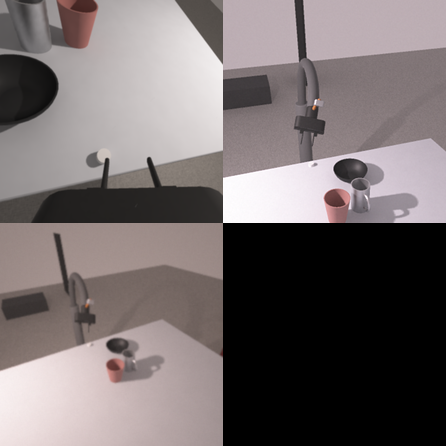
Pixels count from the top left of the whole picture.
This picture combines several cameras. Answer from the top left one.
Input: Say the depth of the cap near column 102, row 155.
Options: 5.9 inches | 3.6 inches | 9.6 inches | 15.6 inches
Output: 9.6 inches
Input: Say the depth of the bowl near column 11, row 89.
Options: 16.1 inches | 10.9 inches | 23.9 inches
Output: 10.9 inches
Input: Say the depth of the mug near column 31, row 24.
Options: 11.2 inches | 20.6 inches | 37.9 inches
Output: 11.2 inches
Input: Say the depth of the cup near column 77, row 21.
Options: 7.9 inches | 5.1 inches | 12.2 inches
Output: 12.2 inches
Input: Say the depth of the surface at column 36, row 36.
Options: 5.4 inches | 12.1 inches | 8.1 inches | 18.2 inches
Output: 12.1 inches
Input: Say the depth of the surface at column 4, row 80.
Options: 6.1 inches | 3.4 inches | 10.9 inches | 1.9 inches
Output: 10.9 inches
